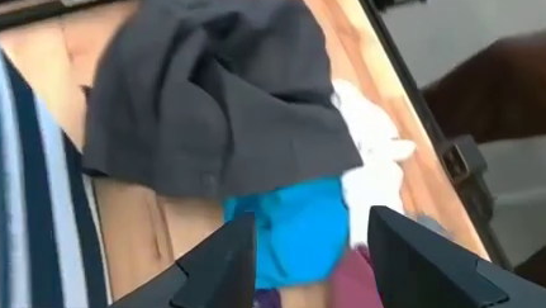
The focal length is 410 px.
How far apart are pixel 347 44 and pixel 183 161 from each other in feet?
1.026

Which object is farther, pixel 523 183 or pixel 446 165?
pixel 523 183

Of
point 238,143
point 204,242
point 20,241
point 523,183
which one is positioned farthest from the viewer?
point 523,183

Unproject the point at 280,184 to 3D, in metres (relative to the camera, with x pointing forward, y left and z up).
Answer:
(0.476, -0.009, -0.035)

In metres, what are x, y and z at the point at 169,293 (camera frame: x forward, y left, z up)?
(0.063, 0.016, -0.021)

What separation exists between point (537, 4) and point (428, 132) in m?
1.385

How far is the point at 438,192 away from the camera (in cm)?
52.6

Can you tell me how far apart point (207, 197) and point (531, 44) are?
2.249 feet

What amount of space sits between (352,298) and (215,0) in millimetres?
399

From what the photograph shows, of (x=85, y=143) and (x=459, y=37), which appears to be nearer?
(x=85, y=143)

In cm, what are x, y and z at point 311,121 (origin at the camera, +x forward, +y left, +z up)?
(50.1, -4.6, 4.0)

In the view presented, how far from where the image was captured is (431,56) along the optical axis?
4.793 ft

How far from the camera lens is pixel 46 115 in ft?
1.387

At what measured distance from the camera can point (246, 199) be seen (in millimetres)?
487

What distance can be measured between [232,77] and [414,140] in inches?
10.31

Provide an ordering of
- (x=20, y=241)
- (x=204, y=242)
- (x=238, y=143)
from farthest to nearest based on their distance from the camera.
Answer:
(x=238, y=143) > (x=20, y=241) > (x=204, y=242)

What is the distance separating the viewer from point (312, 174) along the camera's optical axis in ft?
1.597

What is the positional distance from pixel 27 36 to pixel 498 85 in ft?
2.785

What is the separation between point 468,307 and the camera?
6.0 cm

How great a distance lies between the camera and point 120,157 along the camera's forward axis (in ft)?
1.710

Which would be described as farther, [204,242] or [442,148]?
[442,148]

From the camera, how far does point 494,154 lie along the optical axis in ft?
4.382

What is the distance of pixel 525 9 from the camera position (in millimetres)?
1544
